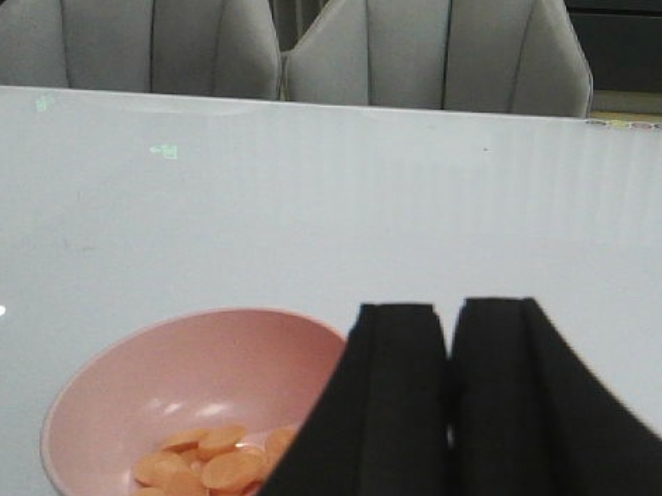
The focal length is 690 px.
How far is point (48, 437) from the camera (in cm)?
27.7
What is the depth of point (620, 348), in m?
0.448
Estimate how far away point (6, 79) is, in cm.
111.3
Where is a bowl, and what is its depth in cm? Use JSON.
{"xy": [254, 369], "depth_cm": 36.4}
